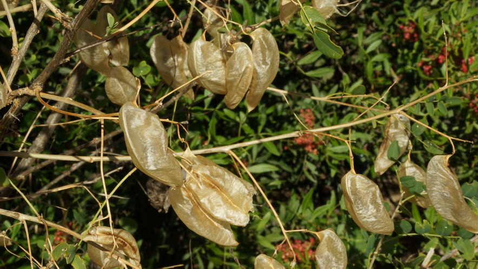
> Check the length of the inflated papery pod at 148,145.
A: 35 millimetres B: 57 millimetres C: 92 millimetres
B
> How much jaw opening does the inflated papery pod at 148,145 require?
25 millimetres
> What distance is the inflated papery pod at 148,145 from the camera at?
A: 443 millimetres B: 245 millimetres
A
